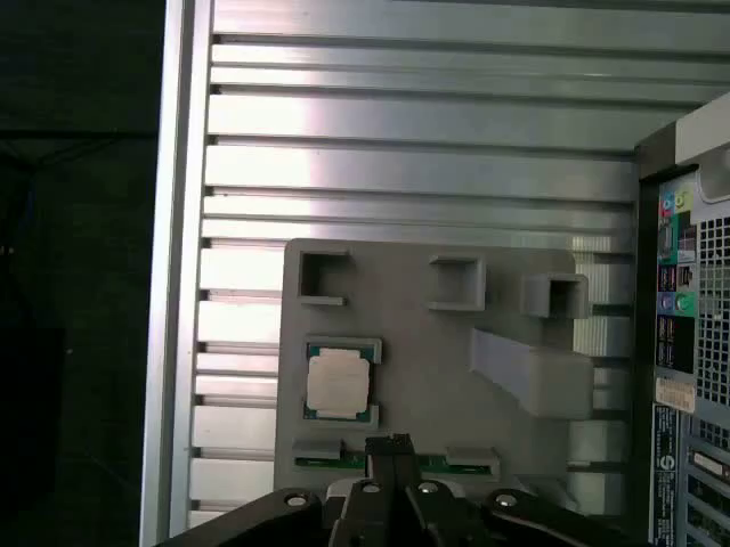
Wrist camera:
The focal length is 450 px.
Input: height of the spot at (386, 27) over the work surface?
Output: roughly 0.0 cm
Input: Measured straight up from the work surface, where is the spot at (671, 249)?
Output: roughly 3.3 cm
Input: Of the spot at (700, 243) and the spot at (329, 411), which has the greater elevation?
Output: the spot at (700, 243)
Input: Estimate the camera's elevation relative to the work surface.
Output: roughly 34.4 cm
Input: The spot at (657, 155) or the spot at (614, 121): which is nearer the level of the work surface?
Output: the spot at (614, 121)
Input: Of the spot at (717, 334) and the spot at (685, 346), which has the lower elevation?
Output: the spot at (685, 346)
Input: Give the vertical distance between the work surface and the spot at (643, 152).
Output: roughly 2.1 cm
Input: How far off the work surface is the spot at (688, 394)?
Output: roughly 5.2 cm
